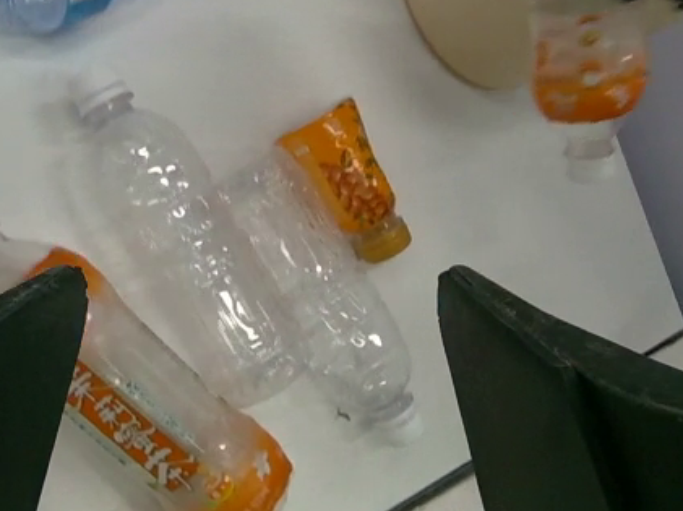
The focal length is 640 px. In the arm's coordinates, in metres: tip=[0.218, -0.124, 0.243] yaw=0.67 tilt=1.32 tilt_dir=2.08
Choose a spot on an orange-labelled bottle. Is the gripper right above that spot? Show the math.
Orange-labelled bottle: pixel (214, 469)
Going straight down, the gripper lands at: (38, 372)
Offset right in the image ≈ 0.077 m
Offset up in the image ≈ -0.047 m
Image right, in the arm's axes = (cos(yaw), sin(yaw)) = (cos(0.67), sin(0.67)) = (0.784, 0.621)
Image up, in the arm's axes = (-sin(yaw), cos(yaw)) = (-0.621, 0.784)
Move = offset right × image right + offset up × image up = 0.077 × (0.784, 0.621) + (-0.047) × (-0.621, 0.784) = (0.090, 0.011) m
Target = tip + move = (0.218, -0.124) + (0.090, 0.011) = (0.308, -0.113) m
Distance to move = √(0.090² + 0.011²) = 0.091 m
Lined up (within 0.02 m)? 0.091 ≥ 0.02, so no
